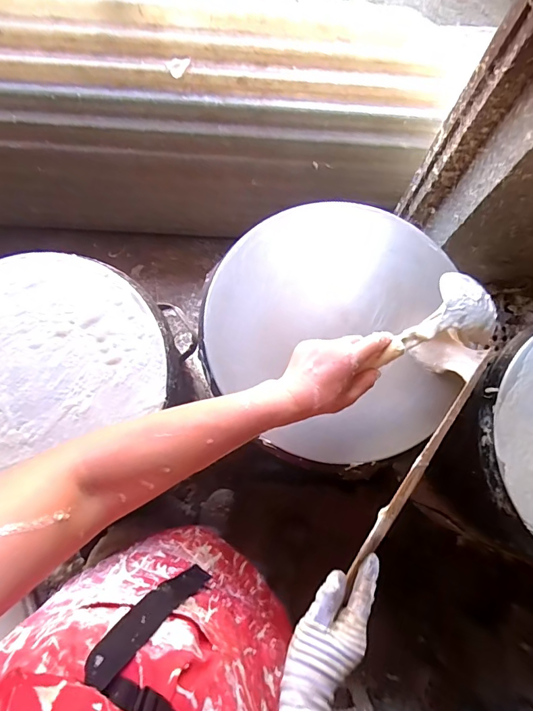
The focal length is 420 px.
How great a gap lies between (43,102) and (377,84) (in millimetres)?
930

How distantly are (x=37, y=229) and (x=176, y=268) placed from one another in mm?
584

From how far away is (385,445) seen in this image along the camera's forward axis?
1.801 ft

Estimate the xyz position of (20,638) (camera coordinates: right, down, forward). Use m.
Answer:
(-0.240, 0.276, 0.405)

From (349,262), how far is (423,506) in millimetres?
573

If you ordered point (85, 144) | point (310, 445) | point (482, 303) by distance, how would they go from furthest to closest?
point (85, 144)
point (310, 445)
point (482, 303)

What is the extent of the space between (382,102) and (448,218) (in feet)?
1.40

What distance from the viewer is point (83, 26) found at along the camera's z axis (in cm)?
102.7

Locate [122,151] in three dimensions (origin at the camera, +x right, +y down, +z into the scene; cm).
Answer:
(-41.0, -58.1, 118.3)

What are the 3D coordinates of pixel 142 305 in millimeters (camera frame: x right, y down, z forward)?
(-174, -70, 584)

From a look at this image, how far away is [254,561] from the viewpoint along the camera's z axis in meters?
1.18

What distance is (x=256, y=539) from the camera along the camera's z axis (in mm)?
1189

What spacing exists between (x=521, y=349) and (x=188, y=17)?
1.15m

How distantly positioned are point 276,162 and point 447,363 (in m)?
0.86

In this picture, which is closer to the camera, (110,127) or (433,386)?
(433,386)

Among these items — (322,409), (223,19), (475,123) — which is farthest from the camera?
(223,19)

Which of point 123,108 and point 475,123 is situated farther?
point 123,108

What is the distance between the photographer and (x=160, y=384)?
55.3 centimetres

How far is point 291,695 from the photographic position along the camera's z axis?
1.282 feet

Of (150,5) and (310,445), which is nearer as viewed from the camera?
(310,445)

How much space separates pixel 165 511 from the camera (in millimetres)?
1147

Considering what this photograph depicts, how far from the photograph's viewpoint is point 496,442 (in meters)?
0.54

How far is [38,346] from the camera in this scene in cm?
56.6
